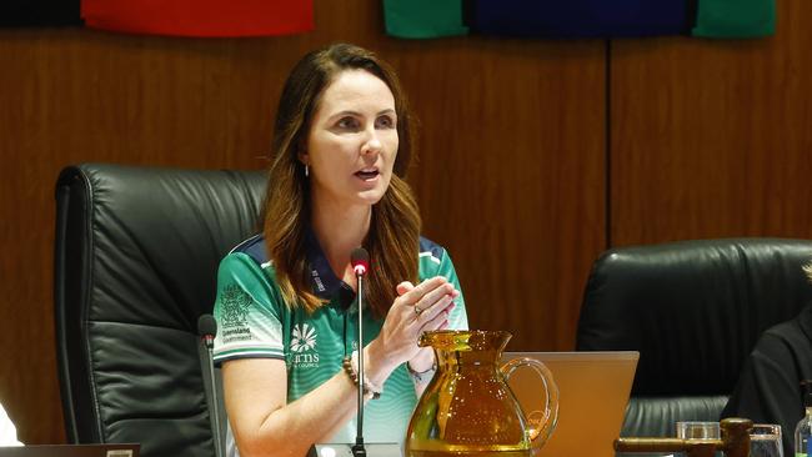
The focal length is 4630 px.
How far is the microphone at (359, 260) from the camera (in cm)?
584.2
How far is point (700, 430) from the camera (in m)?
5.59
